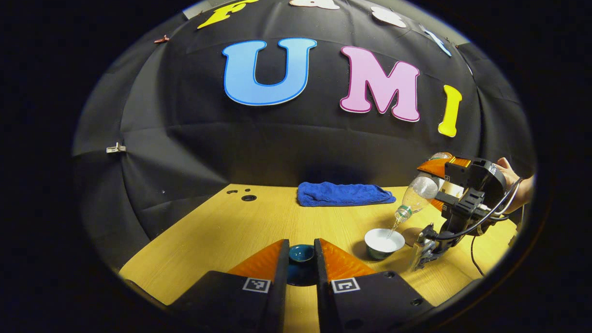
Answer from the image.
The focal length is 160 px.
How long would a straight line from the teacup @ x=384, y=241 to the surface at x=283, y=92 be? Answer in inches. Approx. 20.6 in
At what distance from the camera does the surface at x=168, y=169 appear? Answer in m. Approx. 0.472 m
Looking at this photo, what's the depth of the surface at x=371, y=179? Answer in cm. Approx. 58.0 cm
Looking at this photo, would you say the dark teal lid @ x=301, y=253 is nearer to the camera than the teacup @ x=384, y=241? Yes
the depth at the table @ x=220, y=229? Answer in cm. Approx. 30.9 cm
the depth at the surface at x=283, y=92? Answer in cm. Approx. 43.3 cm
